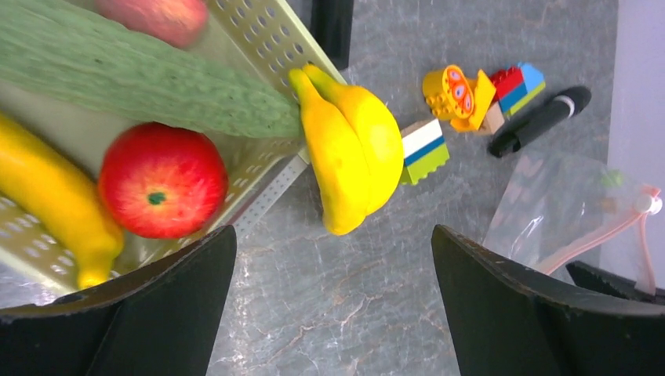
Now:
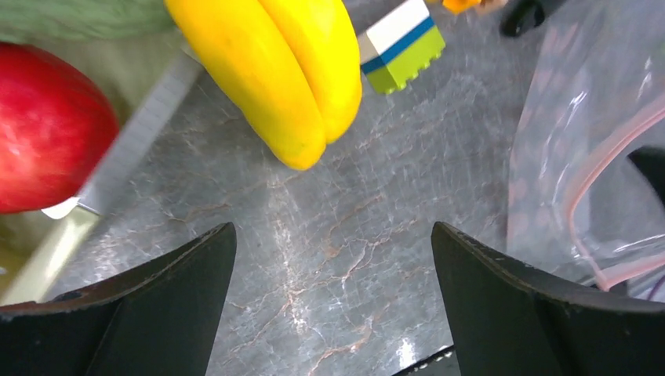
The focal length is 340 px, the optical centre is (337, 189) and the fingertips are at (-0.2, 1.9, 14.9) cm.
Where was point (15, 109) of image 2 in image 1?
[196, 177]
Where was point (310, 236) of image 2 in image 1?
[326, 284]
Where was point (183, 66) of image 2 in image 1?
[297, 163]
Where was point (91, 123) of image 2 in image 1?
[225, 188]
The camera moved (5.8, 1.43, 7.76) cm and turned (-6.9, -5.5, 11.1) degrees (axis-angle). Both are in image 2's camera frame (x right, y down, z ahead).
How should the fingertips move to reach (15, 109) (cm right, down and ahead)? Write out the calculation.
Match in image 1: (196, 177)
Lens distortion: small
Corrected for the turn = (196, 177) rotated by (6.9, 5.5, -11.1) degrees = (228, 161)
Disparity in x = 228 − 15 = 213 px
Pixels from centre = 228 − 337 = -109 px
Depth = (focal length × move right − pixels from centre × move ahead) / disparity = (340 × 5.8 − (-109) × 7.76) / 213 = (1972 − (-845.84)) / 213 = 2817.84 / 213 = 13.2 cm
Right of the camera ≈ -12.7 cm
Down from the camera ≈ -3.1 cm
From the fingertips = (right, down, depth) − fingertips = (-12.7, -3.1, 13.2) − (-0.2, 1.9, 14.9) = (-12.5, -5.0, -1.7) cm
Would the fingertips close on that exact spot? no
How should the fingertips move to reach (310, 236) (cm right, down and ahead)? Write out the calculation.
Match in image 1: (326, 284)
Lens distortion: small
Corrected for the turn = (326, 284) rotated by (6.9, 5.5, -11.1) degrees = (373, 239)
Disparity in x = 373 − 310 = 63 px
Pixels from centre = 373 − 337 = 36 px
Depth = (focal length × move right − pixels from centre × move ahead) / disparity = (340 × 5.8 − 36 × 7.76) / 63 = (1972 − 279.36) / 63 = 1692.64 / 63 = 26.9 cm
Right of the camera = (x − centre x) × depth / focal length = (310 − 337) × 26.9 / 340 = -2.1 cm
Down from the camera = (y − centre y) × depth / focal length = (236 − 189) × 26.9 / 340 = 3.7 cm
From the fingertips = (right, down, depth) − fingertips = (-2.1, 3.7, 26.9) − (-0.2, 1.9, 14.9) = (-1.9, 1.8, 12.0) cm
Would the fingertips close on that exact spot? no
